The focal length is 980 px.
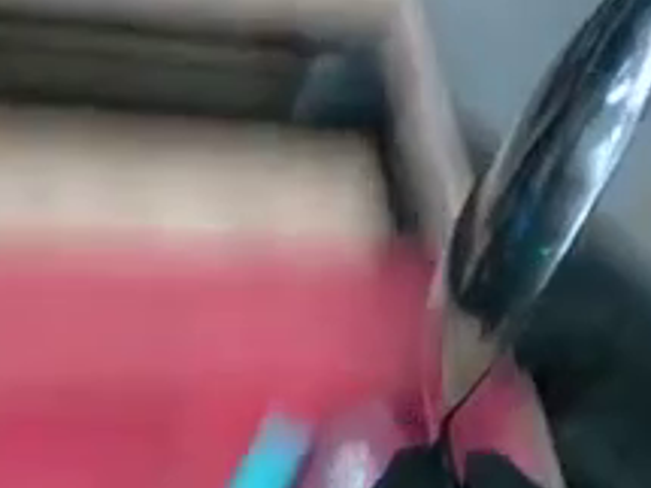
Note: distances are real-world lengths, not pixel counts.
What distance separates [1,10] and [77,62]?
50mm

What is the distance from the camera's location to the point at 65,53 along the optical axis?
464mm

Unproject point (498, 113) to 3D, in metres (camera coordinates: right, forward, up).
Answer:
(0.358, 2.040, 0.264)

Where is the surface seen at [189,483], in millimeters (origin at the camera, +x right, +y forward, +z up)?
(-48, 344, -86)

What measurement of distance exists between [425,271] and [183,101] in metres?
0.161

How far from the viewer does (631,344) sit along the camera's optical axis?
2.668 ft

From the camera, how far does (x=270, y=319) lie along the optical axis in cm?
36.0

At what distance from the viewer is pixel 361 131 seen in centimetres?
47.5

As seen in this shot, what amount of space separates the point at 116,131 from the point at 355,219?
115 millimetres

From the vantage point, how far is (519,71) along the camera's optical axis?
216.3cm

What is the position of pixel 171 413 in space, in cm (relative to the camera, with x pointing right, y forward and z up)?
(-5.7, 36.2, -6.3)

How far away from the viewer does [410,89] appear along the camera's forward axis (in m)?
0.493

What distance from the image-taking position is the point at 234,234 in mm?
427

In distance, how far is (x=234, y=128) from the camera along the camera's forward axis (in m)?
0.466

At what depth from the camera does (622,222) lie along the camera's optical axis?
193.2 centimetres
